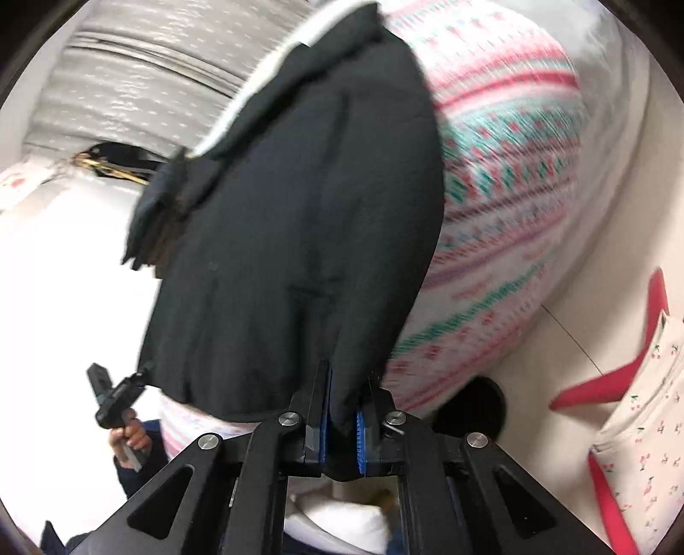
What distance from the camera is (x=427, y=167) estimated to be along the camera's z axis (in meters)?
0.125

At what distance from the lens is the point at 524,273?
0.610 feet

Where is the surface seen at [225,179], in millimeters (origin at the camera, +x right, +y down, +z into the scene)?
(-215, -218, 412)

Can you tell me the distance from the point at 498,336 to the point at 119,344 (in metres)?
1.699

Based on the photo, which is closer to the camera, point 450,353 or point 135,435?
point 450,353

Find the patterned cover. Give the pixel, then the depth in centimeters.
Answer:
(505, 205), 13.8 centimeters

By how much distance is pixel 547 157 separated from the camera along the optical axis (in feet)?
0.394

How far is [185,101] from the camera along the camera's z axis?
1551 millimetres

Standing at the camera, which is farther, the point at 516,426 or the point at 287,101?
the point at 516,426

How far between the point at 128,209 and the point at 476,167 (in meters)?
2.697

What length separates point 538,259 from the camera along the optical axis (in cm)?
18.2

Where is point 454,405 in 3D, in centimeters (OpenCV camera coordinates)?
(21.2, 20.4, 44.3)

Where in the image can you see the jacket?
[299,239]

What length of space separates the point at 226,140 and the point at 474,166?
42.5 centimetres

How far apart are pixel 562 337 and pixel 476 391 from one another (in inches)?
7.72

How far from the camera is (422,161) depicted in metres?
0.126

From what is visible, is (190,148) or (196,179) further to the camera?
(190,148)

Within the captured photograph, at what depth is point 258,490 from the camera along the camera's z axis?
0.162ft

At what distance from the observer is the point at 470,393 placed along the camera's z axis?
0.431 metres
